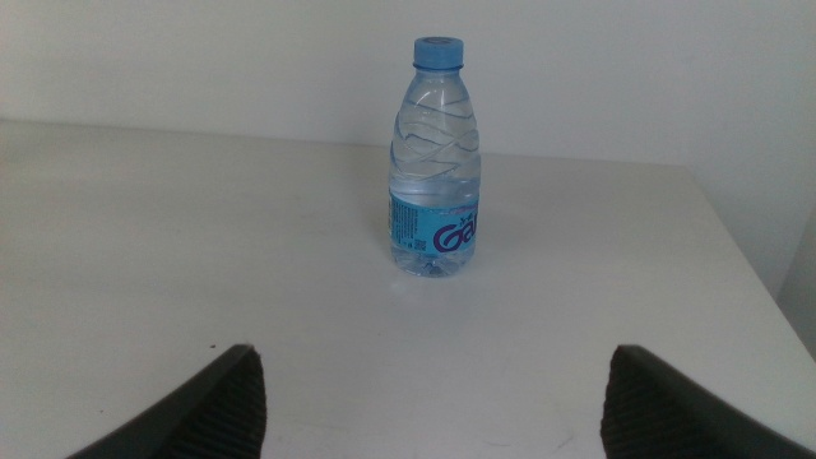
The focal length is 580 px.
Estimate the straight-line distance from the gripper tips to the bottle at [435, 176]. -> roughly 0.273 m
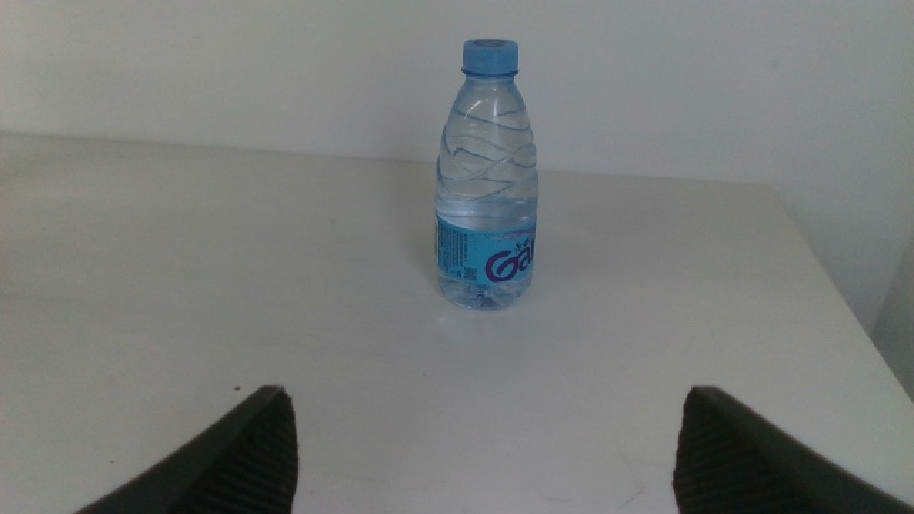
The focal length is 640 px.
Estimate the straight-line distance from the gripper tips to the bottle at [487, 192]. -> roughly 0.272 m
